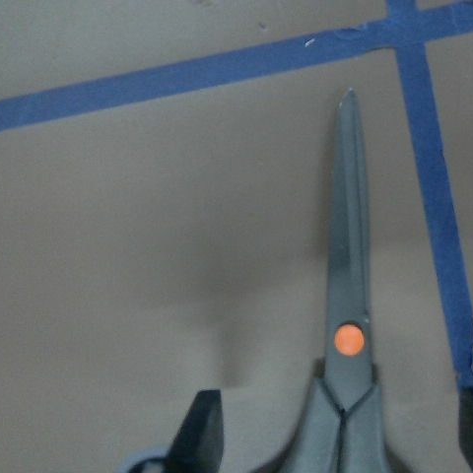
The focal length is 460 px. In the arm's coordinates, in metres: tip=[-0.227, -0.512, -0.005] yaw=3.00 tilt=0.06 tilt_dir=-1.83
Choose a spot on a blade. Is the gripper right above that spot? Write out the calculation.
Blade: pixel (347, 373)
Where the gripper would land: (338, 402)
Offset right in the picture ≈ 0.003 m
Offset up in the picture ≈ 0.012 m
Picture right, in the arm's axes = (cos(yaw), sin(yaw)) = (cos(3.00), sin(3.00)) = (-0.990, 0.141)
Picture up, in the arm's axes = (-sin(yaw), cos(yaw)) = (-0.141, -0.990)
Move = offset right × picture right + offset up × picture up = 0.003 × (-0.990, 0.141) + 0.012 × (-0.141, -0.990) = (-0.005, -0.011) m
Goal = tip + move = (-0.227, -0.512) + (-0.005, -0.011) = (-0.232, -0.523) m
Length of the move = √((-0.005)² + (-0.011)²) = 0.012 m
Lined up (within 0.02 m)? 0.012 < 0.02, so yes
